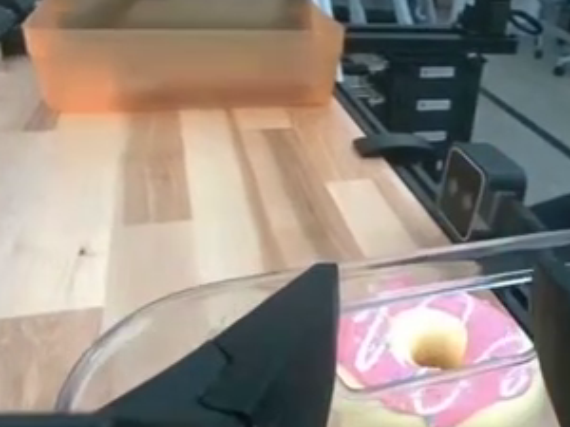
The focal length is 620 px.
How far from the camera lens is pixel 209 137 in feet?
1.58

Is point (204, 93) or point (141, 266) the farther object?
point (204, 93)

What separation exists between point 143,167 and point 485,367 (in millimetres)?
284

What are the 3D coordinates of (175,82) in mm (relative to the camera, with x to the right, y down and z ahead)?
(-87, -108, 520)

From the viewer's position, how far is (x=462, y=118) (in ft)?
2.55

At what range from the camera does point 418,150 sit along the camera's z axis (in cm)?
45.6

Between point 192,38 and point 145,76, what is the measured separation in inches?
1.94

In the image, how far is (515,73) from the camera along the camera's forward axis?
3.92 m

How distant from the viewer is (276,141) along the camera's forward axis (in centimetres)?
47.8

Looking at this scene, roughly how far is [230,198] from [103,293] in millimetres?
110

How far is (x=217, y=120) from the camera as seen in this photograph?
1.695 ft

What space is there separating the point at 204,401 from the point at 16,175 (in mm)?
395

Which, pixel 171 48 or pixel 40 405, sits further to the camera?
pixel 171 48

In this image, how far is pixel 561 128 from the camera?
302.7cm

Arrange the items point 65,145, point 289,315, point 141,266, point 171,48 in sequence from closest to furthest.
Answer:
point 289,315 → point 141,266 → point 65,145 → point 171,48

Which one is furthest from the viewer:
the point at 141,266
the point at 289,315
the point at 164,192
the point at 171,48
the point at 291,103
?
the point at 291,103

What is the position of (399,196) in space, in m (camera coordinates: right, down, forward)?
(0.076, -0.011, 0.400)

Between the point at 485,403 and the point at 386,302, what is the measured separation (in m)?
0.06

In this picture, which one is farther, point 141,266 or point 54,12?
point 54,12

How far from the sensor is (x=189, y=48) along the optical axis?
0.51 metres

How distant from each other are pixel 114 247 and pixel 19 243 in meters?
0.05

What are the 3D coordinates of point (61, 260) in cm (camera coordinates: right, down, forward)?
(-11.1, 2.3, 33.5)

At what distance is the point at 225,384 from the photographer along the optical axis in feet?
0.22
